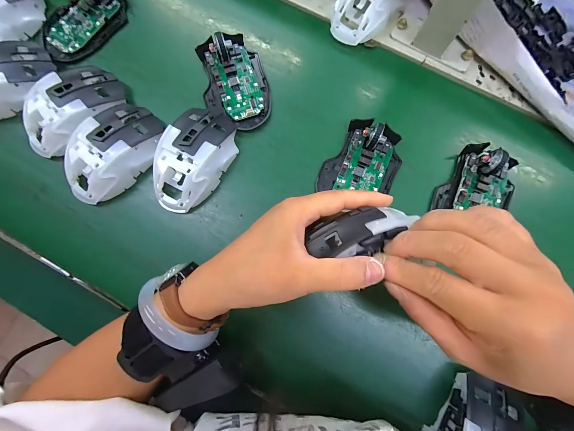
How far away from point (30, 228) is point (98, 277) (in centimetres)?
9.2

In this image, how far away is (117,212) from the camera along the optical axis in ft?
0.918

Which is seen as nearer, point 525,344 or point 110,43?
point 525,344

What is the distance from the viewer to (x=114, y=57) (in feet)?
0.992

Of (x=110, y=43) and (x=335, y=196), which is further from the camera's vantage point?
(x=110, y=43)

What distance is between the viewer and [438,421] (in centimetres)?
23.9

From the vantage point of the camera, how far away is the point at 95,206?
0.893 ft

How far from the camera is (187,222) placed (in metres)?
0.274

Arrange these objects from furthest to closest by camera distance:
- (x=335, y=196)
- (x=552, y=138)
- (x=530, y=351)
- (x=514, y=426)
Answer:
1. (x=552, y=138)
2. (x=514, y=426)
3. (x=335, y=196)
4. (x=530, y=351)

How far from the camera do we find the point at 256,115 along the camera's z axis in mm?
286

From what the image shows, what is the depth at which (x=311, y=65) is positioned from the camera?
30.4cm

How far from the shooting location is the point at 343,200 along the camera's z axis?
188mm

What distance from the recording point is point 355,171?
0.272 m

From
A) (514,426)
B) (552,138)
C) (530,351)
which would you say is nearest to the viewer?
(530,351)

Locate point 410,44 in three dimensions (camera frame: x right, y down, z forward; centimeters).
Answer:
(14.5, -20.1, 30.1)

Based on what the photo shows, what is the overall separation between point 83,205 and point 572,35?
0.589 metres

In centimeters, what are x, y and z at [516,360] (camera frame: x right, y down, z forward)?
(10.8, 6.8, 12.1)

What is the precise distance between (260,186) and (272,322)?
144 millimetres

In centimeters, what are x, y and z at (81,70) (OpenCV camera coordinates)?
(-22.0, -15.5, 27.4)

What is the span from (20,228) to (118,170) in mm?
131

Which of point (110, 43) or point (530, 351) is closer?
point (530, 351)

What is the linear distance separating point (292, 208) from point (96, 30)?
33.6 centimetres

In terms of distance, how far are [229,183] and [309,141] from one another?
10.1 centimetres
